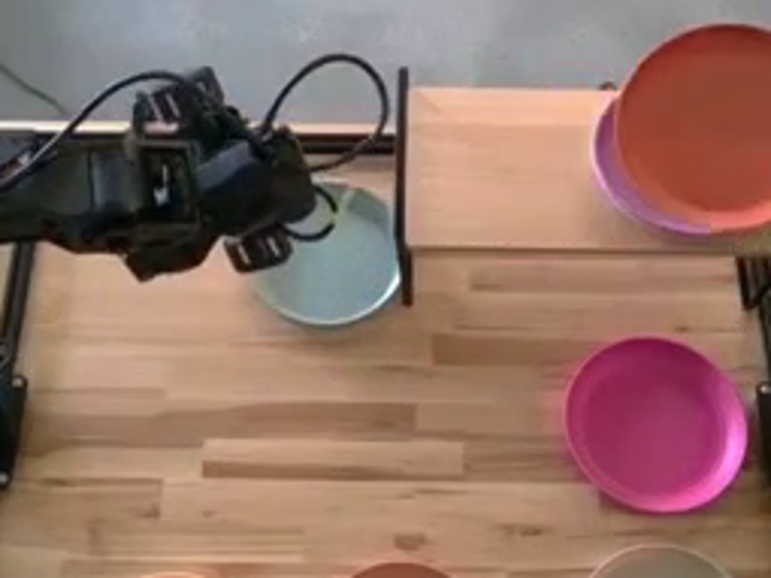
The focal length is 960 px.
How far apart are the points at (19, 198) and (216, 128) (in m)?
0.199
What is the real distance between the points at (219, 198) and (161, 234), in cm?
5.2
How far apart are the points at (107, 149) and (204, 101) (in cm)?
12.7
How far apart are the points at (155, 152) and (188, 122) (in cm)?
9.6
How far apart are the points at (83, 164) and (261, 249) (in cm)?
20.8
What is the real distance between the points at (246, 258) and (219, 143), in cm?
10.5
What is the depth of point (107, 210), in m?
0.658
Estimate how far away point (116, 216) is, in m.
0.658
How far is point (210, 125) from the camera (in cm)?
81.3
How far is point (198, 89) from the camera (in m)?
0.776
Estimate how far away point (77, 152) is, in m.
0.678
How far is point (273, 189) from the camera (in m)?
0.685
